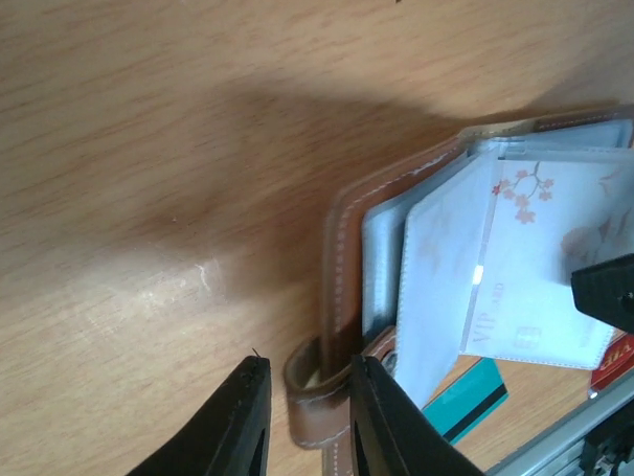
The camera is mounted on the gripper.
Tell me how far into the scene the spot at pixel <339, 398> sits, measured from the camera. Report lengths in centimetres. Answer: 11cm
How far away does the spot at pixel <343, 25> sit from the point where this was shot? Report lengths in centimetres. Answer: 10cm
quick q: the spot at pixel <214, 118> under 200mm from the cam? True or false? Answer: true
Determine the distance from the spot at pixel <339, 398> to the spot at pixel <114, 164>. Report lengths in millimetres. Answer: 80mm
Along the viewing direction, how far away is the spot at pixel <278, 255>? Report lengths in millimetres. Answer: 123mm
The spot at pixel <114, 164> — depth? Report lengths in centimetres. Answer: 9cm
